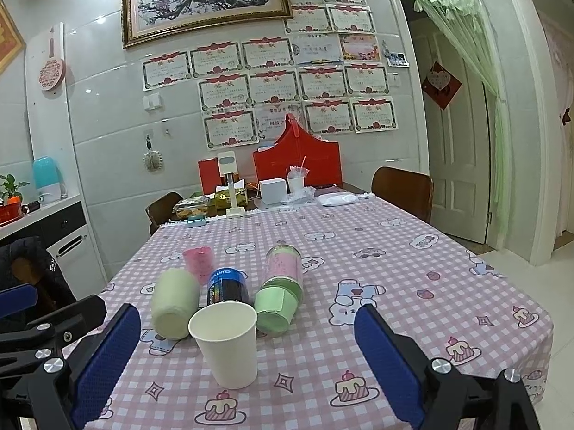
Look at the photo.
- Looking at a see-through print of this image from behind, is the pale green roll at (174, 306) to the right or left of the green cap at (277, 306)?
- Right
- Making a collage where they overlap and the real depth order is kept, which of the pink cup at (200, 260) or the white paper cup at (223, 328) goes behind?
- The pink cup
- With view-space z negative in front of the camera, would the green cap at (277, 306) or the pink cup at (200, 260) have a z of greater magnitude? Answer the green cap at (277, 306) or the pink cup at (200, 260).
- The pink cup
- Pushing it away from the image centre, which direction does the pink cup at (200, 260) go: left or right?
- Left
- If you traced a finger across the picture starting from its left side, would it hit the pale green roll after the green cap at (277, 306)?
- No
